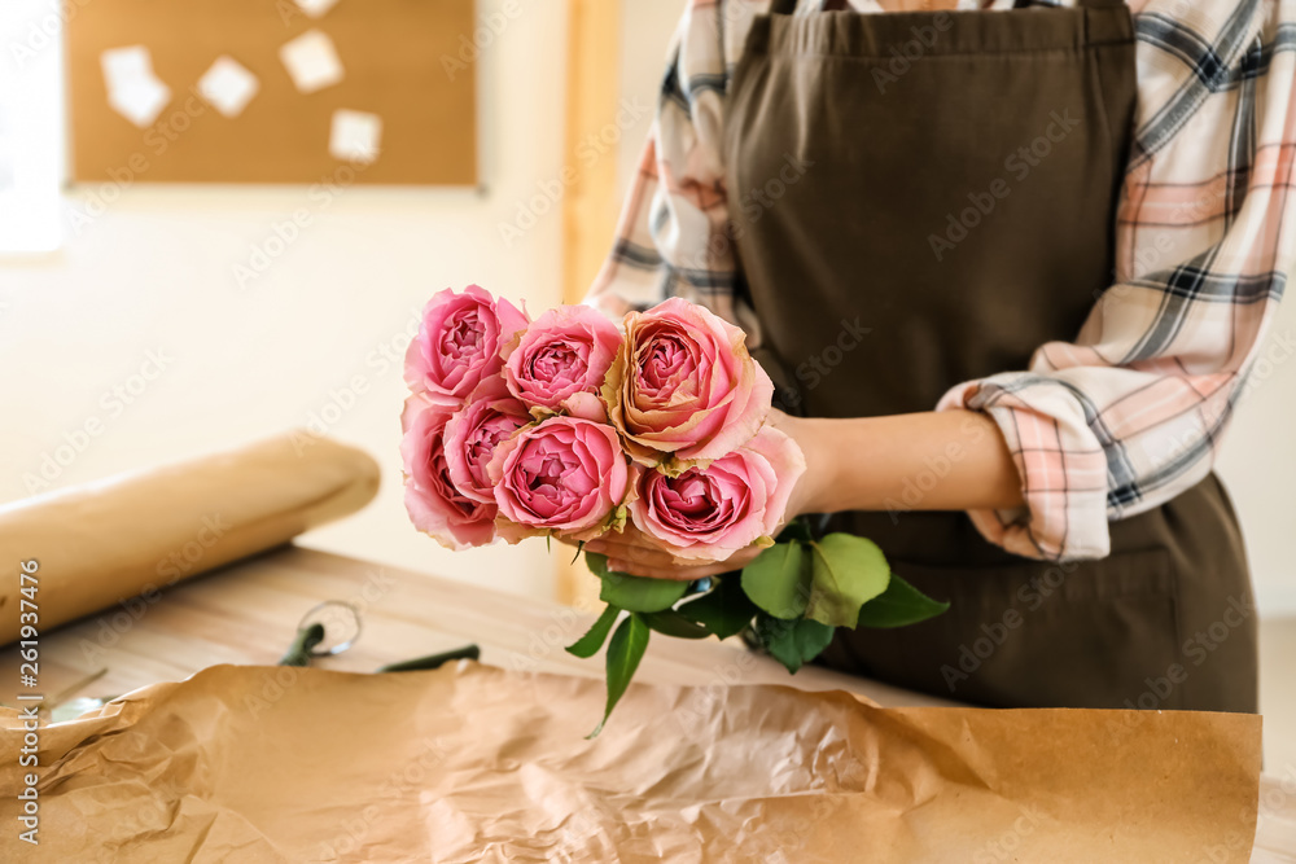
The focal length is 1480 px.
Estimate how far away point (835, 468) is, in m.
0.85
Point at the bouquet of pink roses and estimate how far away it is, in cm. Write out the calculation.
Location: (635, 464)
Endpoints: (414, 343), (923, 619)
Size in the image = sqrt((923 - 414)**2 + (619 - 343)**2) = 579 px
Real size ~ 27.3 cm
Depth = focal length * real size / size in the image = 1480 * 27.3 / 579 = 69.8 cm
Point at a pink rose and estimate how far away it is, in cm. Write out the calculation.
Location: (684, 386)
Endpoints: (652, 308), (716, 457)
Size in the image = sqrt((716 - 652)**2 + (457 - 308)**2) = 162 px
Real size ~ 7.5 cm
Depth = focal length * real size / size in the image = 1480 * 7.5 / 162 = 68.5 cm
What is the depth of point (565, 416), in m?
0.69
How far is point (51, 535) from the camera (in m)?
1.00
